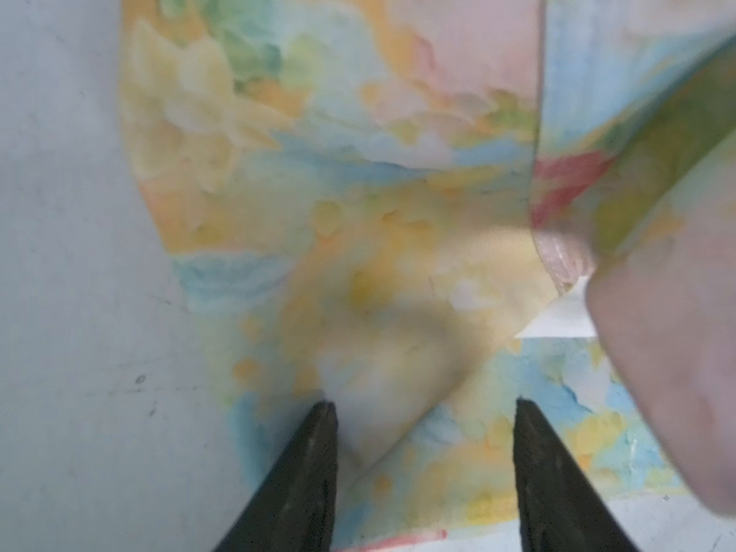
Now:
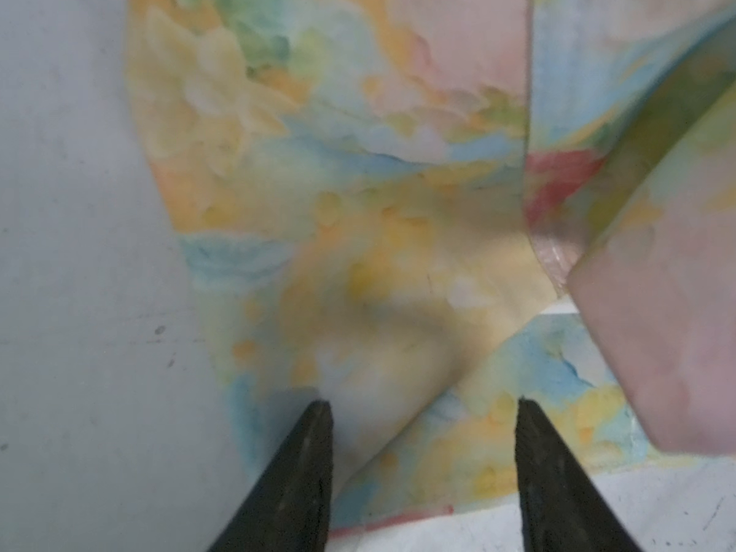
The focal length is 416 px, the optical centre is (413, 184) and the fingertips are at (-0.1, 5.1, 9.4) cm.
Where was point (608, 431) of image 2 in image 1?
[607, 458]
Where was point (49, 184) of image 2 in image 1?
[27, 233]
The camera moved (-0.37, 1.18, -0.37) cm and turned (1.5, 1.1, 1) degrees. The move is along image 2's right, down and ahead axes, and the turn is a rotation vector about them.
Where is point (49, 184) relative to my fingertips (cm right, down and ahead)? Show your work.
Same point in image 1: (27, 233)
Lens distortion: small
With the camera's turn undone = (27, 233) rotated by (-1.5, -1.1, -1) degrees = (11, 252)
Shift in y = 252 − 184 = 68 px
Pixels from centre = 252 − 184 = 68 px
Depth = (focal length × move down − pixels from centre × move ahead) / shift = (416 × 1.18 − 68 × (-0.37)) / 68 = (490.88 − (-25.16)) / 68 = 516.04 / 68 = 7.6 cm
Right of the camera = (x − centre x) × depth / focal length = (49 − 413) × 7.6 / 416 = -6.7 cm
Down from the camera = (y − centre y) × depth / focal length = (184 − 184) × 7.6 / 416 = 0.0 cm
Offset = (right, down, depth) − fingertips = (-6.7, 0.0, 7.6) − (-0.1, 5.1, 9.4) = (-6.6, -5.1, -1.8) cm
Would the fingertips close on that exact spot? no
